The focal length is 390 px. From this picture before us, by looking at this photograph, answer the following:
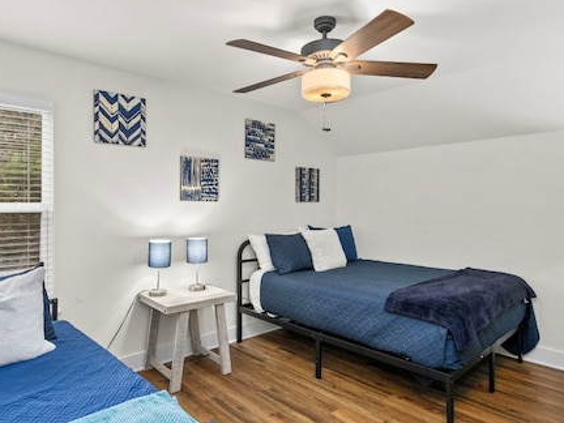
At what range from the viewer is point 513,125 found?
3450 mm

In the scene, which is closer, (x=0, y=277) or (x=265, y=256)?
(x=0, y=277)

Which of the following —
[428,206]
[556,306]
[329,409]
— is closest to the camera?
[329,409]

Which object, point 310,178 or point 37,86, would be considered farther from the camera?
point 310,178

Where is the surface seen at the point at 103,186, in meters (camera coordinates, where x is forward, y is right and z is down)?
(3.01, -1.38, -0.20)

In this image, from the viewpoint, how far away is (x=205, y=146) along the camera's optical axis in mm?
3630

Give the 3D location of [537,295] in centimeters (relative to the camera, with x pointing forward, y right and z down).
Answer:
(344, 219, 72)

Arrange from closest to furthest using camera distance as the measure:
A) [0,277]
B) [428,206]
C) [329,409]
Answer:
[0,277] → [329,409] → [428,206]

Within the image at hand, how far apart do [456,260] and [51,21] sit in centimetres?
385

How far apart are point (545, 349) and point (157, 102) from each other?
12.8 feet

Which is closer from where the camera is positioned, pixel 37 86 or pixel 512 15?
pixel 512 15

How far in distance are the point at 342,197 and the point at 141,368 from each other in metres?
2.97

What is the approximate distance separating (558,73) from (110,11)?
2970 millimetres

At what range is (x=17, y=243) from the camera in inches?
105

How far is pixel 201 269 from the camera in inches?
143

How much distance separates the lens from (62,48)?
268 centimetres

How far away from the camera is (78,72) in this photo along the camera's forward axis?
289 cm

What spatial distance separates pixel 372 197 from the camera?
4.63 m

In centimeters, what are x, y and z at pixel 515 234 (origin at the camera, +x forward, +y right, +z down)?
(358, 209, 21)

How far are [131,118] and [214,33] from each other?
1.13 m

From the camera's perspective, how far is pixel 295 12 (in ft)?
7.06

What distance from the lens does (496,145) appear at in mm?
3688

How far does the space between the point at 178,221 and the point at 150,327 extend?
35.7 inches
